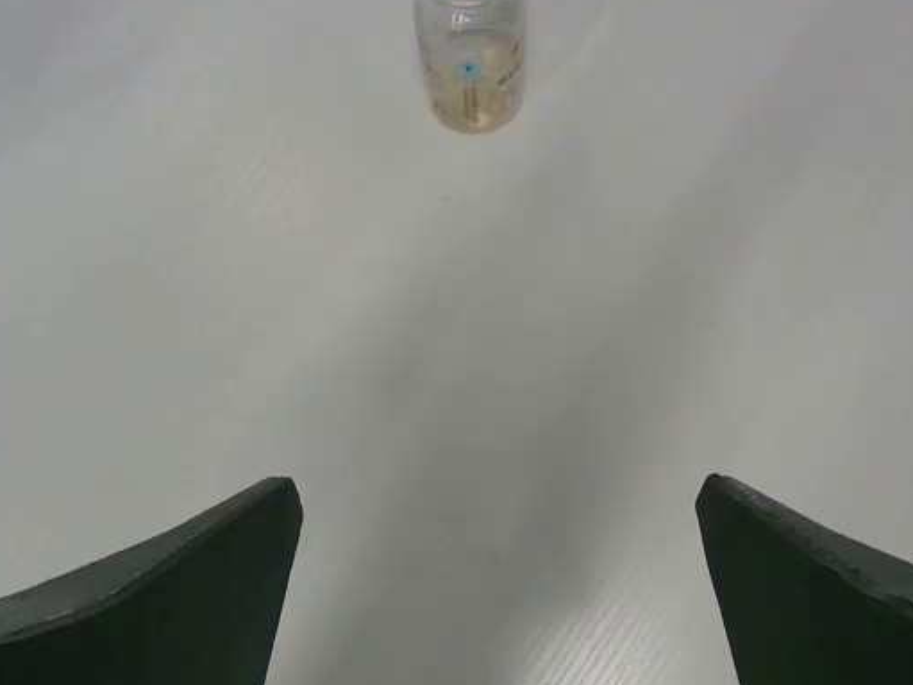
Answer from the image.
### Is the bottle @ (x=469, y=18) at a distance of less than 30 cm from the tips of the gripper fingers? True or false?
true

